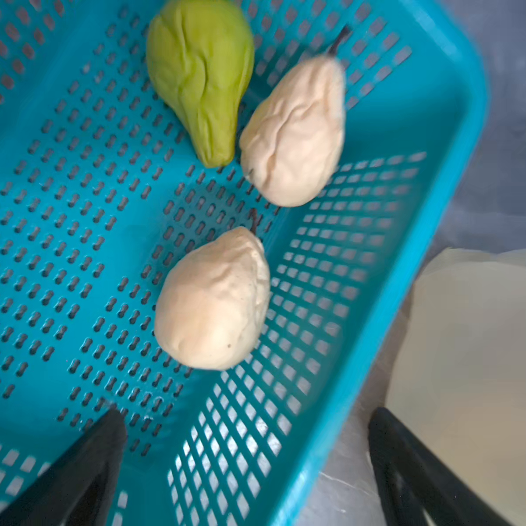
camera to the pear near x=201, y=50 distance pls
Report lengths in cm. Answer in JSON. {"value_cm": 15.8}
Could you tell me the side and height adjustment to line the gripper up with the pear near x=201, y=50? Report lengths in cm. Answer in JSON. Positive means right and up. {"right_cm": -2.6, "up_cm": 11.0}
Looking at the gripper, is the teal basket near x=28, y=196 off to its left or its right? Answer in JSON. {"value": "left"}
